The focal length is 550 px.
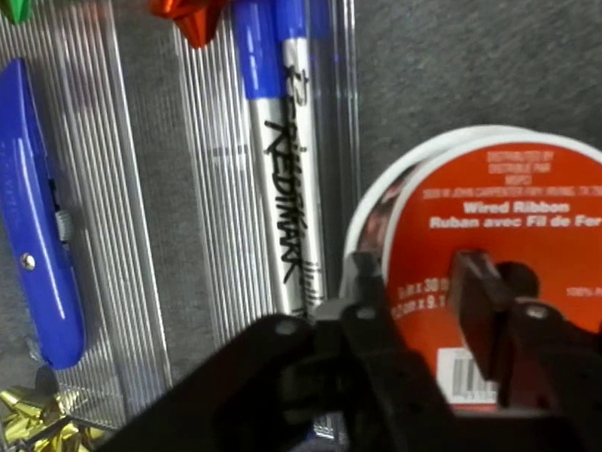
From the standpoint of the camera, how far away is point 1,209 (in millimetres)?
247

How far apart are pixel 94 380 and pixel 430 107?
0.686 ft

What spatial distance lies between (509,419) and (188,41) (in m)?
0.17

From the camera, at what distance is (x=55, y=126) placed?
0.781ft

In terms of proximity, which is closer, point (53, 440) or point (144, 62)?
point (144, 62)

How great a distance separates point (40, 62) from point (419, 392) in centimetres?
21.1

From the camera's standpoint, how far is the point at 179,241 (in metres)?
0.25

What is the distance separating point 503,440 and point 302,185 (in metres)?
0.13

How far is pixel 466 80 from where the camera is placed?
0.19 metres

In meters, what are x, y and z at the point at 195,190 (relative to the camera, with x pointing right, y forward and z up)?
(-0.045, 0.240, 0.015)

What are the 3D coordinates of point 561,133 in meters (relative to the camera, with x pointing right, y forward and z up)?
(0.088, 0.183, 0.031)

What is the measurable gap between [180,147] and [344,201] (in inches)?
2.90

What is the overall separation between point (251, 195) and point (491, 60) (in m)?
0.10

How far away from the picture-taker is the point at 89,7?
220 millimetres

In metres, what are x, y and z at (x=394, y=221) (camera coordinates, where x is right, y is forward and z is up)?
(0.027, 0.160, 0.001)

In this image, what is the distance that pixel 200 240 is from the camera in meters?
0.25

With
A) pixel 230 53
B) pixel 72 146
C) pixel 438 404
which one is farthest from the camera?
pixel 72 146

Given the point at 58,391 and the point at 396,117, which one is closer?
the point at 396,117

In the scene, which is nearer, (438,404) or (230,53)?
(438,404)

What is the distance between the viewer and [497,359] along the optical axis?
0.14 metres

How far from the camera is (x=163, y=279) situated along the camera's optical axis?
25.8 centimetres

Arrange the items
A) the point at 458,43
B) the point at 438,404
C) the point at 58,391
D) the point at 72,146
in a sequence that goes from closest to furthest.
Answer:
the point at 438,404 < the point at 458,43 < the point at 72,146 < the point at 58,391

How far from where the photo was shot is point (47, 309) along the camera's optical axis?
254 millimetres
